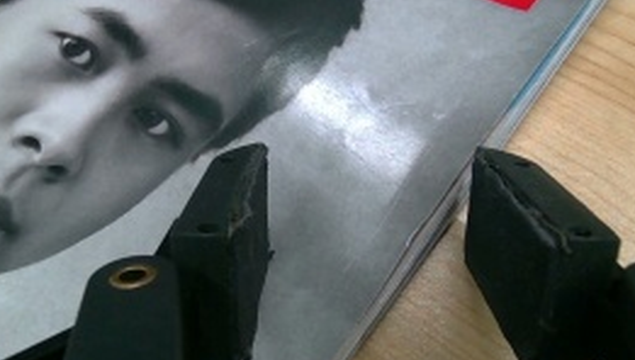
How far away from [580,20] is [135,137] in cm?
10.9

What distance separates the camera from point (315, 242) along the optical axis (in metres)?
0.10

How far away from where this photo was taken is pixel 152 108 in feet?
0.38

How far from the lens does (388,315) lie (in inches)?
4.08

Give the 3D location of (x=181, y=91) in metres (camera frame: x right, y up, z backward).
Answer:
(-0.030, 0.020, -0.118)

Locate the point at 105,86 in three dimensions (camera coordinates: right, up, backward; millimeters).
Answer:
(-48, 21, -121)

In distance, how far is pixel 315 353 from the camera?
0.326 feet

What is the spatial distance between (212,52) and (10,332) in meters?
0.07

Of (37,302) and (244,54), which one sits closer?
(37,302)

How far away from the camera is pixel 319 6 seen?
0.13 meters

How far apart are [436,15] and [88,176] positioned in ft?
0.28

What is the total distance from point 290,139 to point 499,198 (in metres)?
0.04

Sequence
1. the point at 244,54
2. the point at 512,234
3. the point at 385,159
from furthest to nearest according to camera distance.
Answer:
the point at 244,54, the point at 385,159, the point at 512,234

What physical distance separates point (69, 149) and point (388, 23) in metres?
0.08

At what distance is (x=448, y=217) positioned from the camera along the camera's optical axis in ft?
0.32

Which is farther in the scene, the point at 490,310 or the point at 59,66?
the point at 59,66

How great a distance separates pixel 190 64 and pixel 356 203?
51 mm

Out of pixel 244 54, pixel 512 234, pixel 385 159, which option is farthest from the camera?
pixel 244 54

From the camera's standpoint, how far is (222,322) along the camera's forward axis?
7.0 centimetres

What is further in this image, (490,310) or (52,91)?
(52,91)

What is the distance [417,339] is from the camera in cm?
10.1

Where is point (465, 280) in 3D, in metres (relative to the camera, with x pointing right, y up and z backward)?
(0.029, -0.020, -0.103)

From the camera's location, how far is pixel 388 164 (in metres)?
0.10
